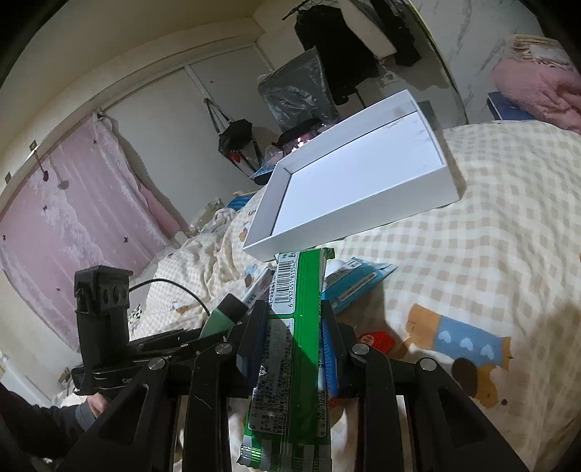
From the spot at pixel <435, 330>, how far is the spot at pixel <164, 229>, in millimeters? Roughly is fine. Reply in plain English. The distance separating the spot at pixel <435, 330> and the spot at pixel <164, 229> is roughly 1593 mm.
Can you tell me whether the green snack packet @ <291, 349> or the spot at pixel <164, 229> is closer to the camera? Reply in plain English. The green snack packet @ <291, 349> and the spot at pixel <164, 229> differ in depth, and the closer of them is the green snack packet @ <291, 349>.
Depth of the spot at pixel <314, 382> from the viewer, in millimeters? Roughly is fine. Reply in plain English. The camera is separated from the spot at pixel <314, 382> by 80 mm.
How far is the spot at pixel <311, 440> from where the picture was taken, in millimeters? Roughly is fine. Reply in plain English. The camera's distance to the spot at pixel <311, 440> comes out to 62 mm.
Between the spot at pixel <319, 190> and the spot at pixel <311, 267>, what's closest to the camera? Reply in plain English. Of the spot at pixel <311, 267> and the spot at pixel <319, 190>, the one nearer the lens is the spot at pixel <311, 267>.
